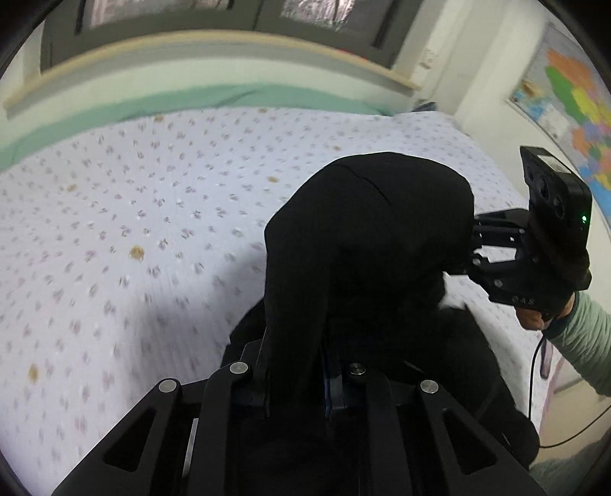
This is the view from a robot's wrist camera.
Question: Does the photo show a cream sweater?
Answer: no

Question: Determine whether the pale floral sheet at (133, 213) is positioned at a distance of less than 10 centimeters from the camera. Answer "unknown" if you can't see it.
Answer: no

Question: What distance separates point (112, 289) from point (162, 372)? Use centimeters.
Answer: 11.1

Question: Depth estimate for point (119, 191), please. Use centimeters.
Answer: 25.5

Question: Locate the green sheet and estimate the distance from the camera (centimeters). Answer "unknown" if you can't see it.
Answer: (214, 95), 41.1 centimeters

